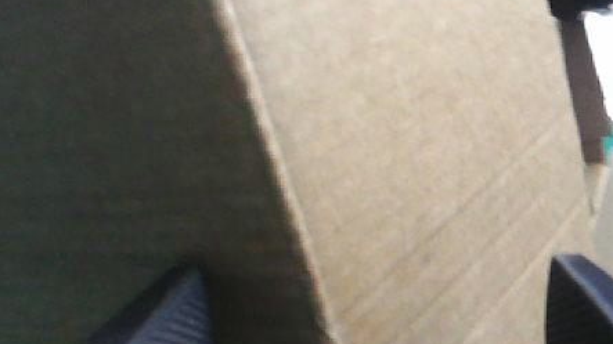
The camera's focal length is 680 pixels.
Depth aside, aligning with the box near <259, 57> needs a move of 1.8 cm left and 4.6 cm up.
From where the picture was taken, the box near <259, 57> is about 10.4 cm away.
